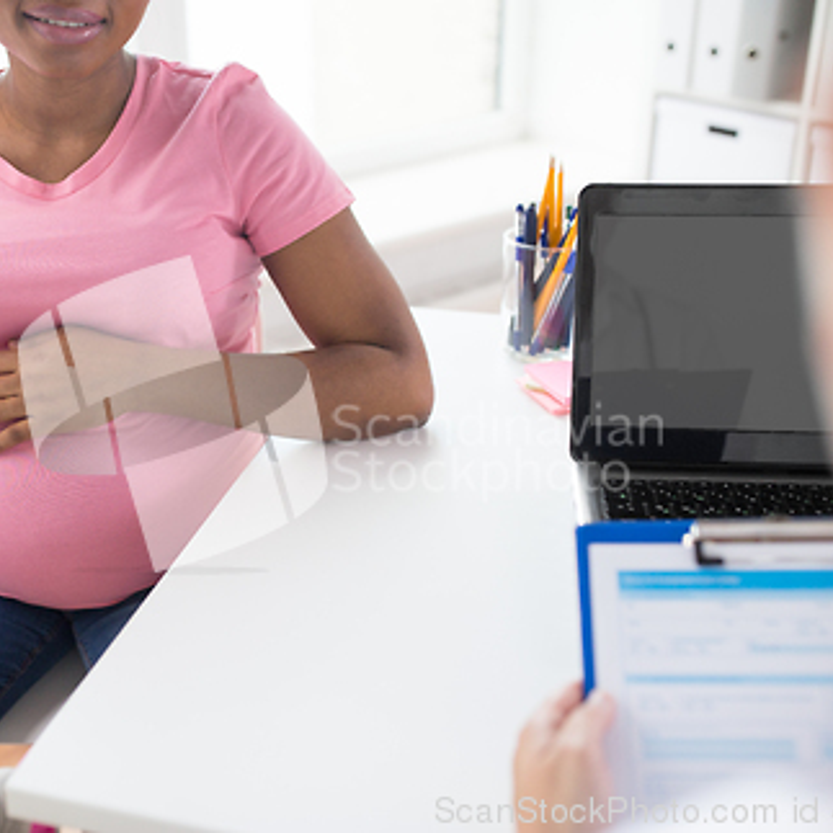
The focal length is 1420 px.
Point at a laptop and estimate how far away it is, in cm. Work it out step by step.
Position in the image: (695, 359)
Opposite edges: (674, 186), (715, 517)
Size in pixels = sqrt((715 - 674)^2 + (517 - 186)^2) = 334 px
Actual size ≈ 29.4 cm
Distance from the camera = focal length * actual size / size in pixels = 1420 * 29.4 / 334 = 125.0 cm
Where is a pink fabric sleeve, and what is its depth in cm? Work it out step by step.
Position in the image: (272, 166)
Opposite edges: (228, 68), (303, 235)
Size in pixels = sqrt((303 - 228)^2 + (235 - 68)^2) = 183 px
Actual size ≈ 19.1 cm
Distance from the camera = focal length * actual size / size in pixels = 1420 * 19.1 / 183 = 148.2 cm
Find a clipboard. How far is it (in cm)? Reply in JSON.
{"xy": [749, 648], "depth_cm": 88.9}
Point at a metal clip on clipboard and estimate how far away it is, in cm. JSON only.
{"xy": [782, 542], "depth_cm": 91.5}
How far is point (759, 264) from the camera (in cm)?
124.2
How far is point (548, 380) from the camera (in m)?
1.546
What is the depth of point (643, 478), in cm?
128.8
